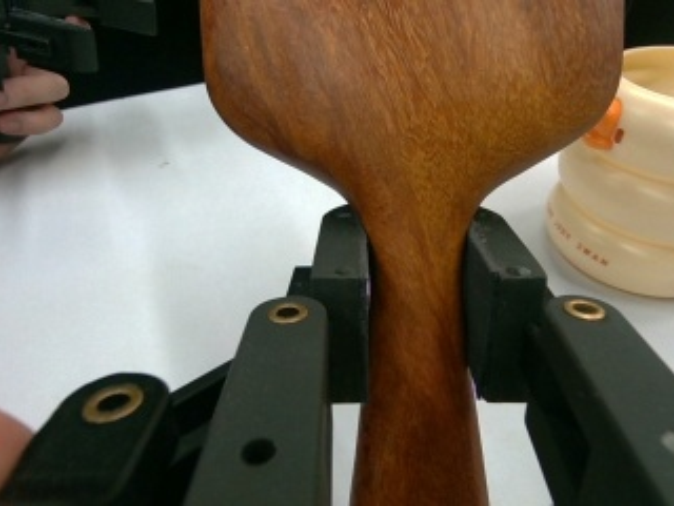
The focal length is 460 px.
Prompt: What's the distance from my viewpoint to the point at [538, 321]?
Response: Approx. 76 millimeters.

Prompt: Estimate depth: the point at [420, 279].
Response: Approx. 90 millimeters.

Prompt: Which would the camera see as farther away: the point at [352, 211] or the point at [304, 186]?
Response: The point at [304, 186].

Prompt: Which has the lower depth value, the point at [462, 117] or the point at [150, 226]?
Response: The point at [462, 117].

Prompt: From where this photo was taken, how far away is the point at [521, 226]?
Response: Approx. 275 millimeters.

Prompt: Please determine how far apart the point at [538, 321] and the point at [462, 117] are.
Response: Approx. 42 millimeters.

